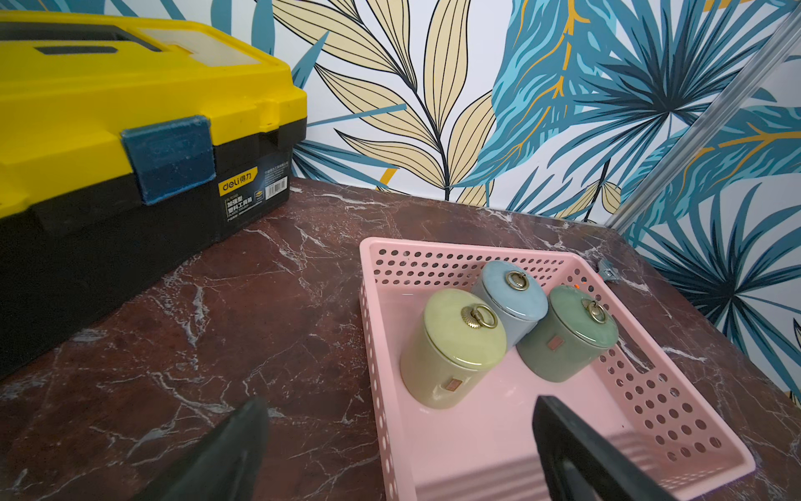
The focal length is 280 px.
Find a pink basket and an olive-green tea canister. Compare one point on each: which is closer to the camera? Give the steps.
Pink basket: pixel (460, 453), depth ≈ 26.3 cm
Olive-green tea canister: pixel (454, 348), depth ≈ 23.4 cm
Depths: 23.4 < 26.3
Closer: olive-green tea canister
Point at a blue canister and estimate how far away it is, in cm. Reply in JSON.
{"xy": [510, 291], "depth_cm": 30.0}
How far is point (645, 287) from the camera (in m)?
0.591
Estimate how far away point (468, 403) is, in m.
0.299
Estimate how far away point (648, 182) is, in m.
0.728
